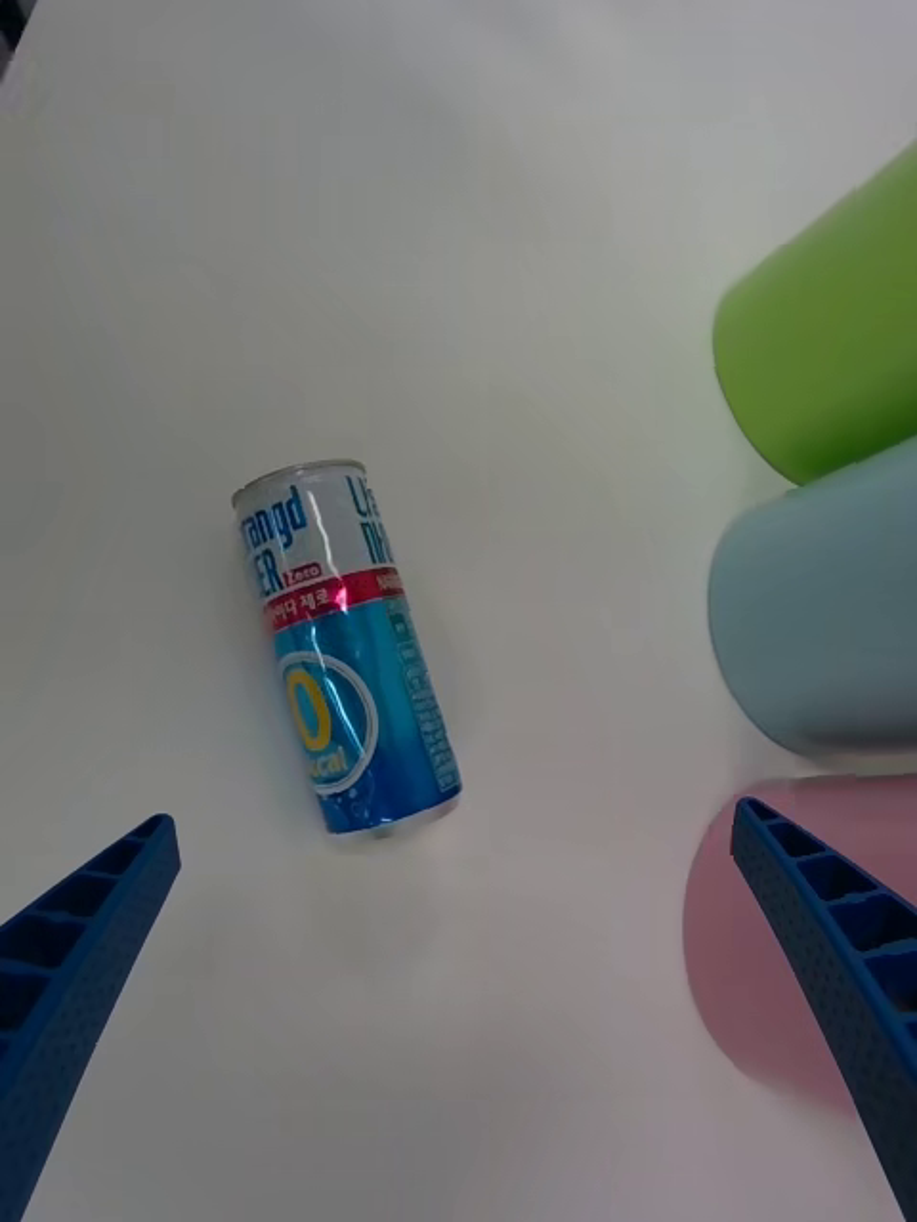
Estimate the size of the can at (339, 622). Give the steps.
Physical size ≈ 12.9 cm
Opposite edges: (293, 465), (398, 823)
Apparent size = √((398 - 293)² + (823 - 465)²) = 373 px
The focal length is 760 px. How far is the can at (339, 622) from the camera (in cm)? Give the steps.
Depth = focal length · physical size / apparent size = 760 · 12.9 / 373 = 26.3 cm
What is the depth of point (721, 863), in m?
0.35
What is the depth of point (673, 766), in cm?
37.4
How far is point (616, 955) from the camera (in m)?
0.34
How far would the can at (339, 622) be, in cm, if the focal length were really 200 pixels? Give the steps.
Depth = focal length · physical size / apparent size = 200 · 12.9 / 373 = 6.9 cm
